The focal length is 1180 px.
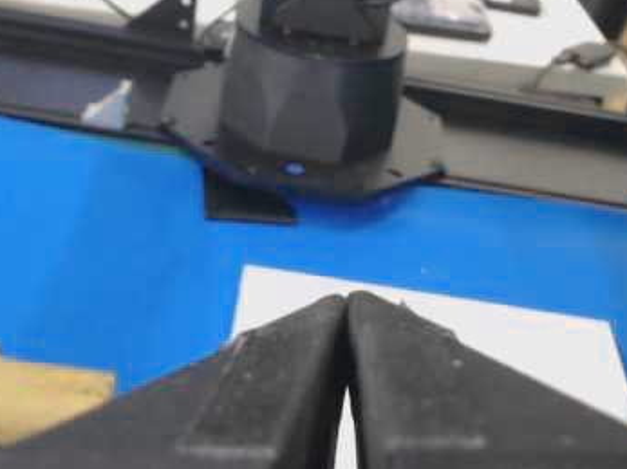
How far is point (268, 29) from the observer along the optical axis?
2.323 feet

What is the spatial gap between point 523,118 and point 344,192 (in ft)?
0.789

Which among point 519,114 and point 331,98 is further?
point 519,114

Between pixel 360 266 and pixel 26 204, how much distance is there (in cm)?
20.1

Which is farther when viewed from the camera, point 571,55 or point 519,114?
point 571,55

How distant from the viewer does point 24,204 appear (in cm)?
70.2

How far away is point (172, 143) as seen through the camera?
0.797 meters

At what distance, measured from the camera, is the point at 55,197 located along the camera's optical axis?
0.715 metres

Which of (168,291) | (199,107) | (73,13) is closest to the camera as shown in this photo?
(168,291)

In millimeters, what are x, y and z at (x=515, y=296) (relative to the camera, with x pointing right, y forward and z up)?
(121, 699, -37)

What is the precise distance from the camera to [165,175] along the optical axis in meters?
0.757

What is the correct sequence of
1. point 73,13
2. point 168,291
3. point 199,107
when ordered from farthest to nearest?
1. point 73,13
2. point 199,107
3. point 168,291

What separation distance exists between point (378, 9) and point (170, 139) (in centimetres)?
18.5

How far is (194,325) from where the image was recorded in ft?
2.047

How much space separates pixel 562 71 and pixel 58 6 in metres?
0.470

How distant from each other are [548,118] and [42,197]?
40.3cm

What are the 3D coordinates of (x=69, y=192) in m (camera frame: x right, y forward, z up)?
(-0.148, 0.722, 0.026)

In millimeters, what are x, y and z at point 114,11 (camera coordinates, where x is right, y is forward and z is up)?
(-177, 1059, 199)

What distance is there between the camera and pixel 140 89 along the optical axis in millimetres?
882

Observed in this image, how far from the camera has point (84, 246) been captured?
672 mm

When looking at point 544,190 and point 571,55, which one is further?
point 571,55

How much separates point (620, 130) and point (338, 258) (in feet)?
1.055

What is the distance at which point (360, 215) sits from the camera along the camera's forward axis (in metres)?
0.750
